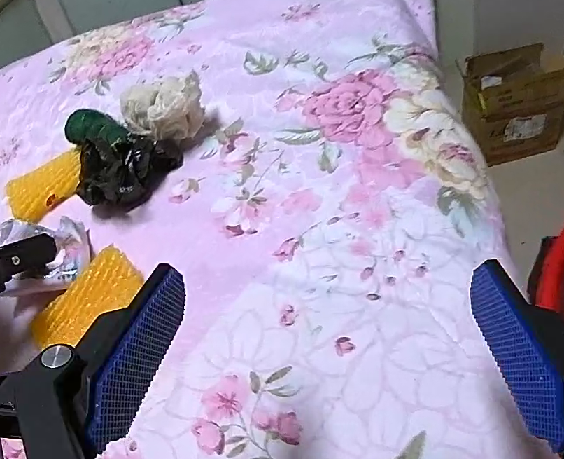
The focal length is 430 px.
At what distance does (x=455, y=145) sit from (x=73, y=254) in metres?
0.26

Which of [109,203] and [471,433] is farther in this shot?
[109,203]

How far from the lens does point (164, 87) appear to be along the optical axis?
29.1cm

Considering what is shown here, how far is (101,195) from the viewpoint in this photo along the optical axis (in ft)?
0.90

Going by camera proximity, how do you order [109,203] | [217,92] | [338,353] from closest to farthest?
[338,353], [109,203], [217,92]

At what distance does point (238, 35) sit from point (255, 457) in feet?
1.22

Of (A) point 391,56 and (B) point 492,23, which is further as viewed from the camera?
(B) point 492,23

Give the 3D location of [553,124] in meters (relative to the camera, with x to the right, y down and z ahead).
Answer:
(0.726, -0.261, 0.966)

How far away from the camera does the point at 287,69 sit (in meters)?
0.34

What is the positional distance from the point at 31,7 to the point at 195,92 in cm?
112.4

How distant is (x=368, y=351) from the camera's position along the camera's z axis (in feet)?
0.61

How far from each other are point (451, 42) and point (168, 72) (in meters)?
1.01

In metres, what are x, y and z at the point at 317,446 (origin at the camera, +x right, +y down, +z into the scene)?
(0.013, 0.094, 0.169)

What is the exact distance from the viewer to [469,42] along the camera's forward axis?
97.2 centimetres

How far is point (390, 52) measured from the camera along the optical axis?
325 mm

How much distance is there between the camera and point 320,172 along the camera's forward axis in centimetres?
25.9

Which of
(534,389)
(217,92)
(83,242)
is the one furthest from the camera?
(217,92)

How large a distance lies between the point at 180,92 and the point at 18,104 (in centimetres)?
30.7

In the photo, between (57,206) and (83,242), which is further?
(57,206)

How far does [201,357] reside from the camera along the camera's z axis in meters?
0.21

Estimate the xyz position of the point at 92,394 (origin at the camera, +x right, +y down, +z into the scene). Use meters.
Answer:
(-0.037, 0.033, 0.075)

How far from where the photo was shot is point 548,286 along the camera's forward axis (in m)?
0.19

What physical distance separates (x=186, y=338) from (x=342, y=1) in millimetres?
375
